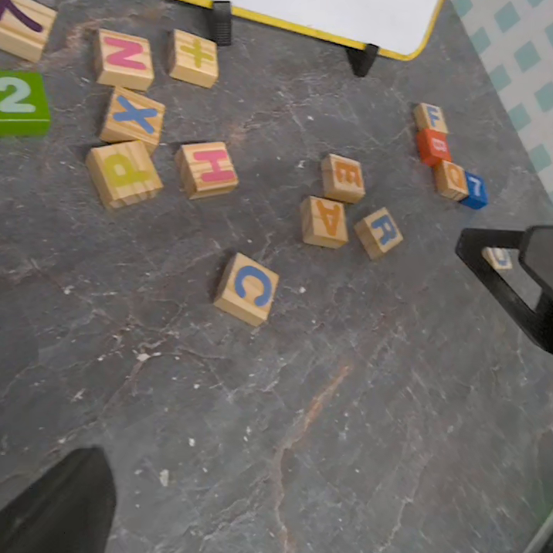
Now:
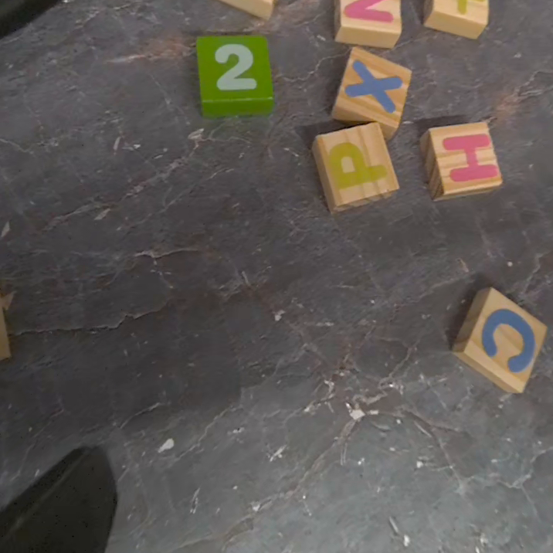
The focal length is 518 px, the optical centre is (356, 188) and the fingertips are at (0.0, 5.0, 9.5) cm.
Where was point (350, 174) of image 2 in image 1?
[122, 176]
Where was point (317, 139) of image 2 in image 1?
[92, 151]
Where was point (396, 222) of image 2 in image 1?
[160, 215]
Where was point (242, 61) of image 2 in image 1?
[20, 90]
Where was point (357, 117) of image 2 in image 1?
[124, 136]
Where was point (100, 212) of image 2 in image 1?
out of view
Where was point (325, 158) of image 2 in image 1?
[101, 165]
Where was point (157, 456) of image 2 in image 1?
out of view
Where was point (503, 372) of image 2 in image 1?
[251, 307]
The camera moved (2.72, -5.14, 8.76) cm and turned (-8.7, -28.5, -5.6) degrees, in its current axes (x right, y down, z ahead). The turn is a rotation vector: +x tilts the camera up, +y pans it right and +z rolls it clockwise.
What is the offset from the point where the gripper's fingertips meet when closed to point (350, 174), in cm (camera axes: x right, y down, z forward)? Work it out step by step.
Match in image 1: (122, 176)
Lens distortion: small
Without the rotation = (122, 176) rotated by (8.7, 28.5, 5.6) degrees = (398, 90)
Disparity in y = 90 − 174 = -84 px
Pixels from centre = 90 − 188 = -98 px
Depth = (focal length × move down − pixels from centre × move ahead) / disparity = (518 × (-5.14) − (-98) × 8.76) / (-84) = (-2662.52 − (-858.48)) / (-84) = -1804.04 / (-84) = 21.5 cm
Right of the camera = (x − centre x) × depth / focal length = (350 − 356) × 21.5 / 518 = -0.2 cm
Down from the camera = (y − centre y) × depth / focal length = (174 − 188) × 21.5 / 518 = -0.6 cm
Offset = (right, down, depth) − fingertips = (-0.2, -0.6, 21.5) − (0.0, 5.0, 9.5) = (-0.2, -5.6, 12.0) cm
If I closed now, would that point be between the fingertips? no
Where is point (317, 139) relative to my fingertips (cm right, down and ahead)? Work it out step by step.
Match in image 1: (92, 151)
Lens distortion: small
Without the rotation = (92, 151) rotated by (8.7, 28.5, 5.6) degrees = (375, 66)
Disparity in y = 66 − 139 = -73 px
Pixels from centre = 66 − 188 = -122 px
Depth = (focal length × move down − pixels from centre × move ahead) / disparity = (518 × (-5.14) − (-122) × 8.76) / (-73) = (-2662.52 − (-1068.72)) / (-73) = -1593.8 / (-73) = 21.8 cm
Right of the camera ≈ -1.6 cm
Down from the camera ≈ -1.9 cm
Offset = (right, down, depth) − fingertips = (-1.6, -1.9, 21.8) − (0.0, 5.0, 9.5) = (-1.6, -6.9, 12.3) cm
If I closed now, would that point be between the fingertips? no
